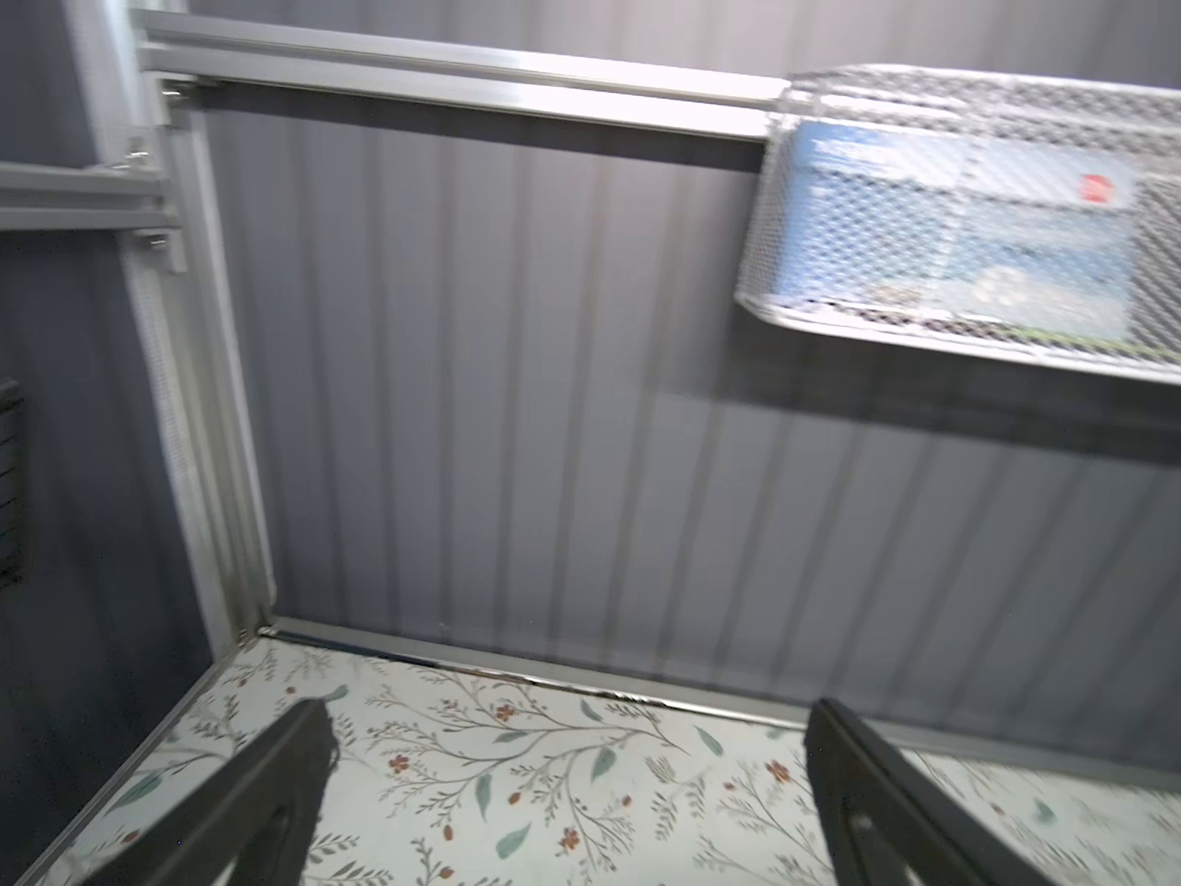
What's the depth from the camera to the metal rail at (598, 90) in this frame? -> 0.314 m
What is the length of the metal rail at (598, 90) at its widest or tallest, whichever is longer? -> 0.410 m
